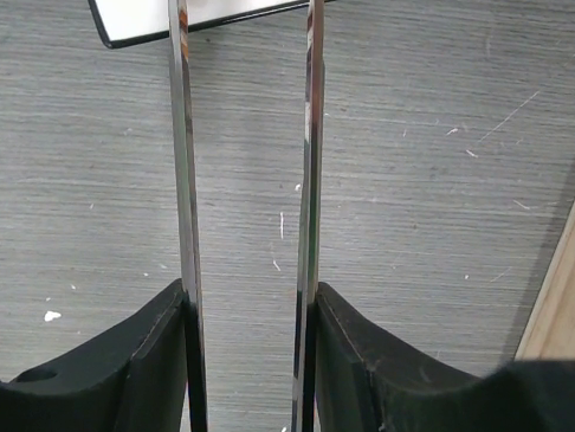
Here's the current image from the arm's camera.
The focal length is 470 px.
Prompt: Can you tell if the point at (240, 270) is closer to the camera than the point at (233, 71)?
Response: No.

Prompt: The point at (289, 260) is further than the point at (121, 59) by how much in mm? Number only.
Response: 57

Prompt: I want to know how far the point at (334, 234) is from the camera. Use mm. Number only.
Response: 272

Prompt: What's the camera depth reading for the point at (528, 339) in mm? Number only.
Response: 315

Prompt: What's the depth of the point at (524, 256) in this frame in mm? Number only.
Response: 292

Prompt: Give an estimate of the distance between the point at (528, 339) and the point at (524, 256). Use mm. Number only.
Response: 63

